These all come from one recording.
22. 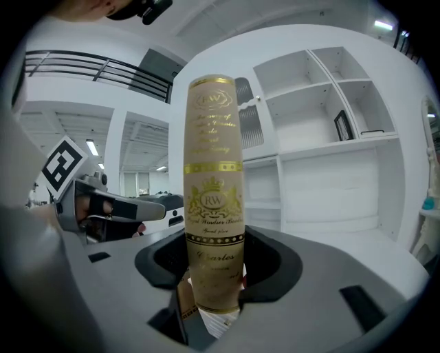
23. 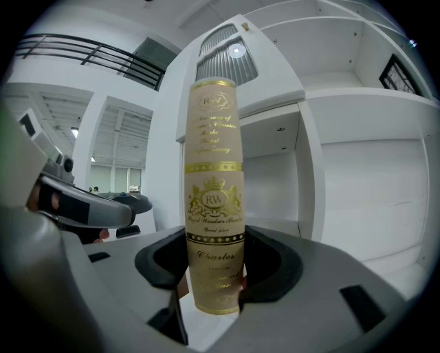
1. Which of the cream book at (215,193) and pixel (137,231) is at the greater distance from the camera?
Pixel (137,231)
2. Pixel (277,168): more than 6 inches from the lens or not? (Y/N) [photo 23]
Y
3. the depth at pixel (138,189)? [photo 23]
About 186.7 inches
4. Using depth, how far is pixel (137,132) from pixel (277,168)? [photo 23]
About 124.4 inches
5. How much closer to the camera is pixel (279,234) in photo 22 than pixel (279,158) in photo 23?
10.6 inches
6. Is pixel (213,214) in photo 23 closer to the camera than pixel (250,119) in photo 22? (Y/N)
Y
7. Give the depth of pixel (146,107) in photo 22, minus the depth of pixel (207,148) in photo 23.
53.9 inches
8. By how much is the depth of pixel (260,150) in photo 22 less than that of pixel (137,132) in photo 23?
66.1 inches
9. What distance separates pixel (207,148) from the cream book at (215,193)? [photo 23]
About 1.1 inches
